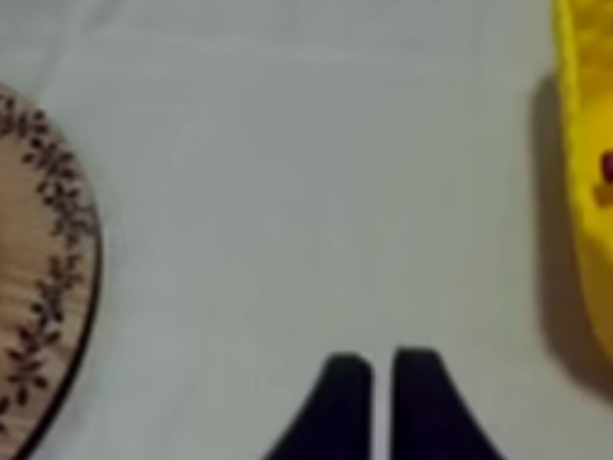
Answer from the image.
Judging by eye, the surface at <517, 262> is 41.3 centimeters from the camera.
Along the camera's viewing axis, the surface at <161, 262> is 42.4 centimeters out.
The surface at <132, 352> is at a depth of 39.5 centimeters.
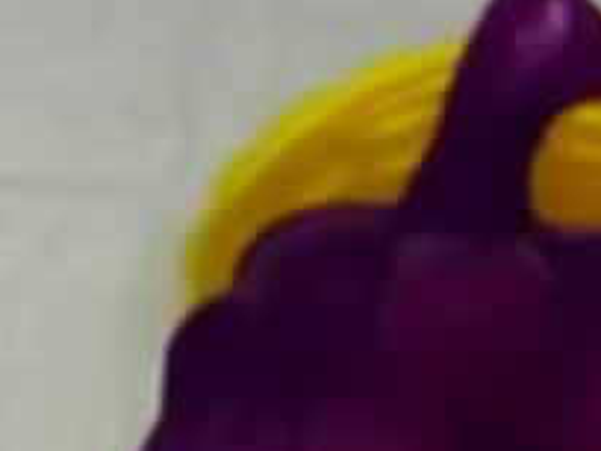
Judging by eye, the surface at <243, 95> is 32.6 centimeters from the camera.
Along the camera's viewing axis, the surface at <22, 128> is 33.3 centimeters out.
The surface at <16, 275> is at a depth of 32.3 centimeters.
